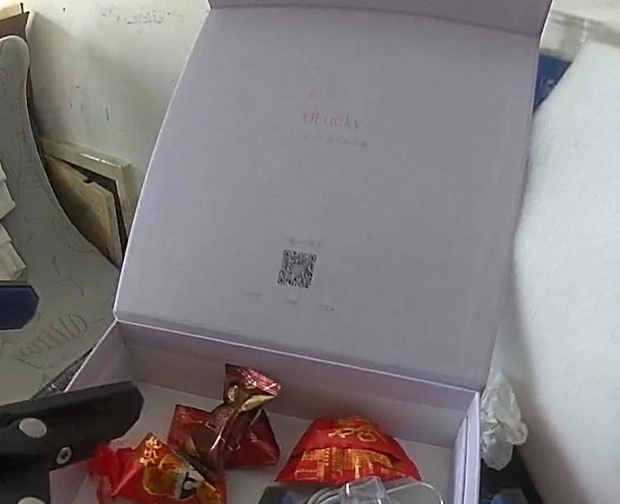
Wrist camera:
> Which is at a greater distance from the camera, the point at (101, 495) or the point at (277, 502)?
the point at (101, 495)
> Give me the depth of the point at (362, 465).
23.7 cm
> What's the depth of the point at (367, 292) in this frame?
26.3 cm
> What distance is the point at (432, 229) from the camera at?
26.3 cm
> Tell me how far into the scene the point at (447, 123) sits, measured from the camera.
27.4 cm
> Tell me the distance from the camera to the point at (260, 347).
27.1 cm
